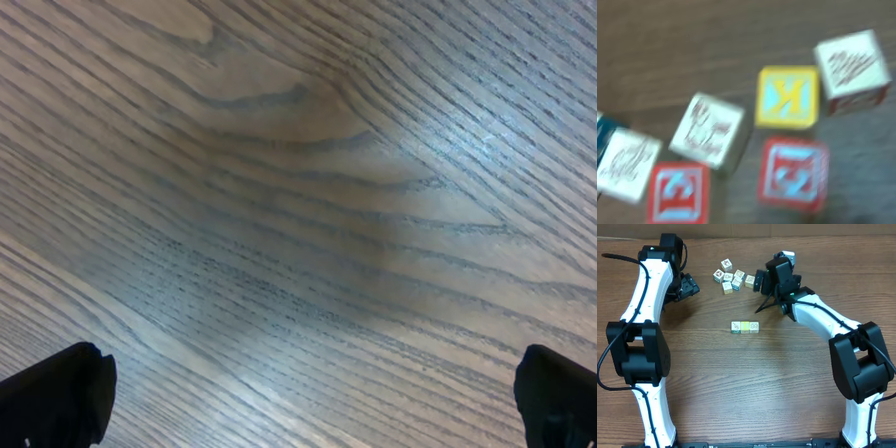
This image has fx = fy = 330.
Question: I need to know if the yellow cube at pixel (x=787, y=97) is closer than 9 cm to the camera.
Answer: No.

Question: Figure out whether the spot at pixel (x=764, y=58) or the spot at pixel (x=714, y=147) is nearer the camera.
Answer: The spot at pixel (x=714, y=147).

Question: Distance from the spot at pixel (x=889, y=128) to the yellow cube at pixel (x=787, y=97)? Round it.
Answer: About 6 cm.

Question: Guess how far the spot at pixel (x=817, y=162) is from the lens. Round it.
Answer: About 15 cm.

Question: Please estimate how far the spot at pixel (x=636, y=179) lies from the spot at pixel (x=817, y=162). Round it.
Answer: About 9 cm.

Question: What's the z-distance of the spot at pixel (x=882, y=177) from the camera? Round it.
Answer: About 17 cm.

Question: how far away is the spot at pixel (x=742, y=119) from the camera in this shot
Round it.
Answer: About 17 cm.

